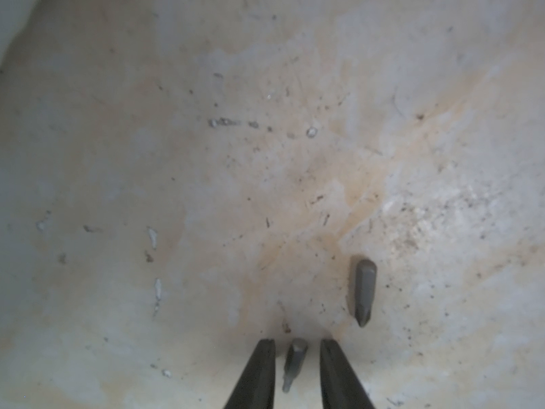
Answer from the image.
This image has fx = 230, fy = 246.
Input: Of the surface at <48, 257> and the surface at <48, 69>, which sits deeper in the scene?
Output: I'd go with the surface at <48, 257>.
Input: distance camera the surface at <205, 119>
[centimeters]
Output: 7.4 cm, roughly.
Input: Guess how far the surface at <409, 323> is from the lens. [centimeters]
Output: Estimated at 8.0 cm.
